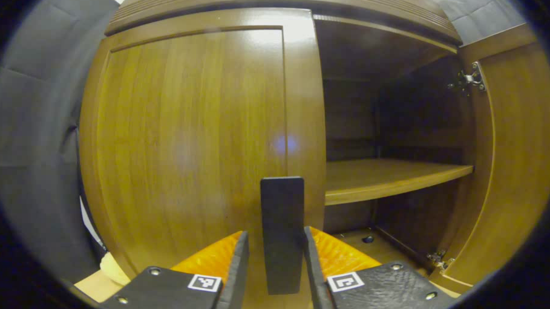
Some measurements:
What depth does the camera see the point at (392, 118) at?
I'd say 44.0 cm.
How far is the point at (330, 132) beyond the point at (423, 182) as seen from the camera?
It's 29.6 cm farther away.
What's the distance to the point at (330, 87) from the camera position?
About 46.9 cm.
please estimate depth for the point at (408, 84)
35.1 cm, roughly.
